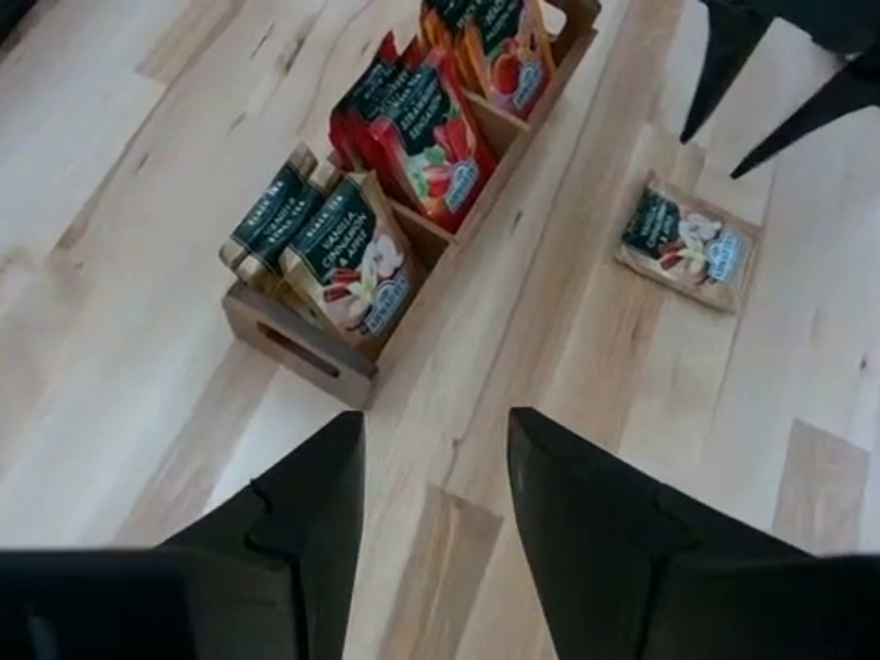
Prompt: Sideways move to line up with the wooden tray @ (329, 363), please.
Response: 3.6 cm left

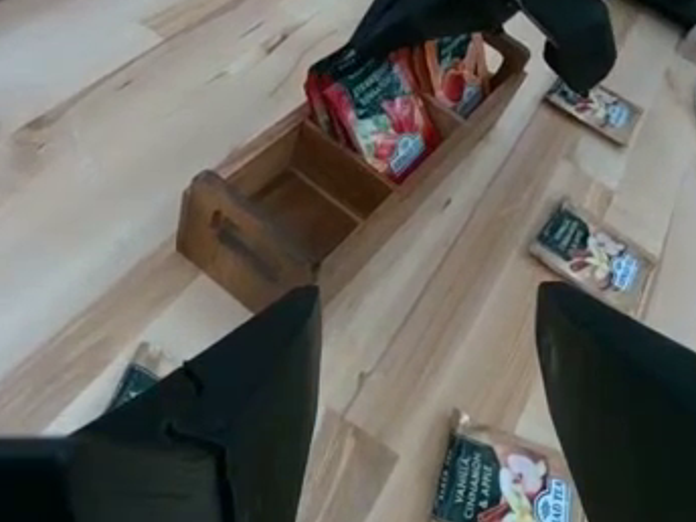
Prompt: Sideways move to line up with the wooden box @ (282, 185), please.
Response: 6.3 cm left

